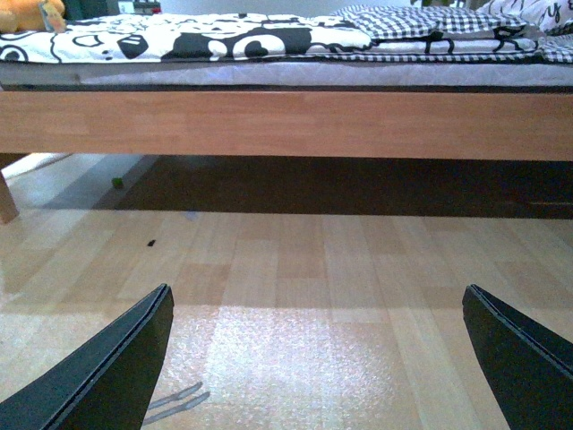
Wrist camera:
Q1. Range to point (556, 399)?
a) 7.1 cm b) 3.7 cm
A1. a)

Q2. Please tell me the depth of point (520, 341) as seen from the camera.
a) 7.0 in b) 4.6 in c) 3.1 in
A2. c)

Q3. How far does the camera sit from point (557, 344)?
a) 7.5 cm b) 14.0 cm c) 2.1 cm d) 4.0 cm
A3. a)

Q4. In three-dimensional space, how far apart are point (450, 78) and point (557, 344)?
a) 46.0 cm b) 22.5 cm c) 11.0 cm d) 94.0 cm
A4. d)

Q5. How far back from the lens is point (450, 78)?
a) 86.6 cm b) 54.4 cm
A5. a)

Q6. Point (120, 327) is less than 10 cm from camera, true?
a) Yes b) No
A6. a)

